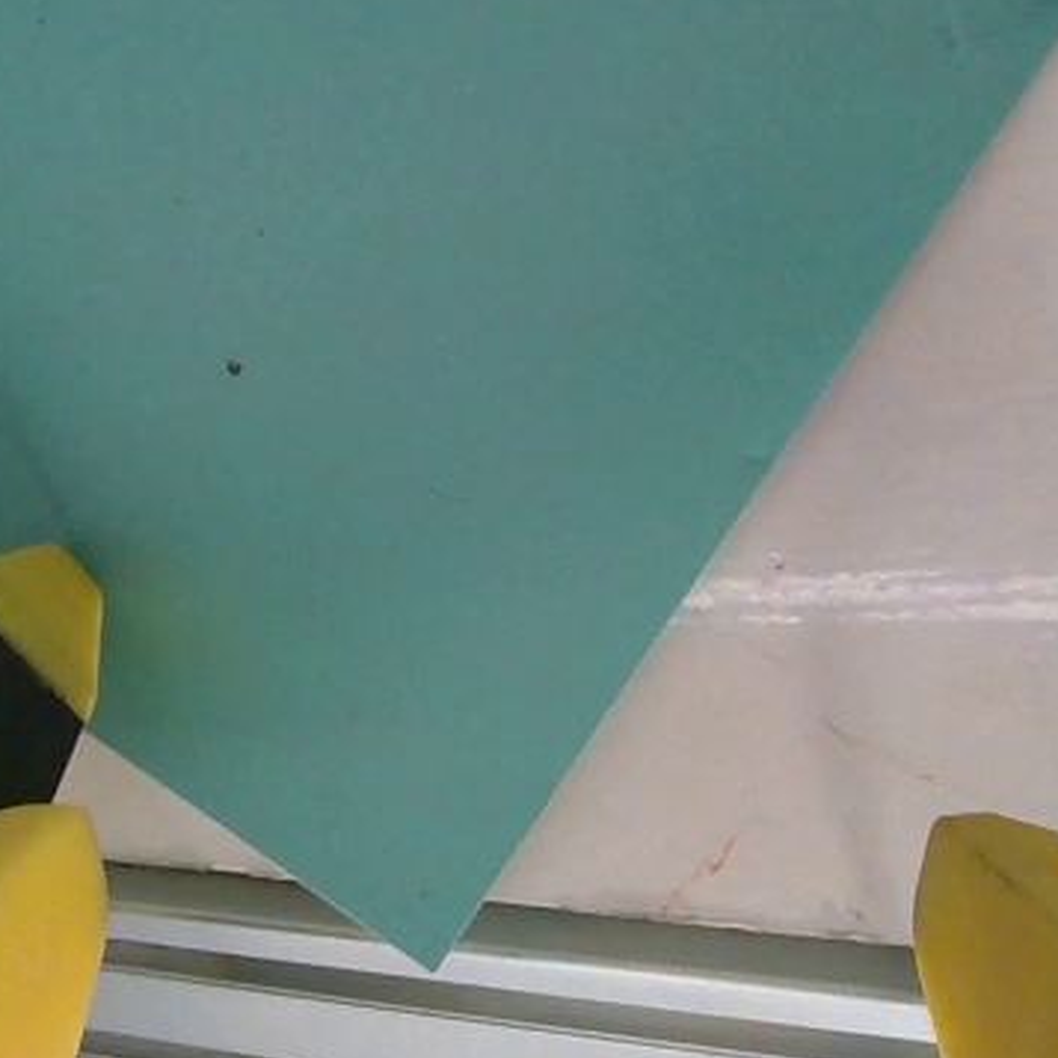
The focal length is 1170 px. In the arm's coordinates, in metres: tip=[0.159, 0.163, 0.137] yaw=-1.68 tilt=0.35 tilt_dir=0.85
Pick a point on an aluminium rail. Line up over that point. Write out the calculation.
Aluminium rail: pixel (531, 1015)
Spot straight below the gripper: (705, 475)
Offset right in the image ≈ -0.032 m
Offset up in the image ≈ -0.129 m
Image right, in the arm's axes = (cos(yaw), sin(yaw)) = (cos(-1.68), sin(-1.68)) = (-0.109, -0.994)
Image up, in the arm's axes = (-sin(yaw), cos(yaw)) = (0.994, -0.109)
Move = offset right × image right + offset up × image up = -0.032 × (-0.109, -0.994) + (-0.129) × (0.994, -0.109) = (-0.125, 0.046) m
New position = tip + move = (0.159, 0.163) + (-0.125, 0.046) = (0.034, 0.209) m
Length of the move = √((-0.125)² + 0.046²) = 0.133 m
Lined up before moving (within 0.02 m)? 0.133 ≥ 0.02, so no
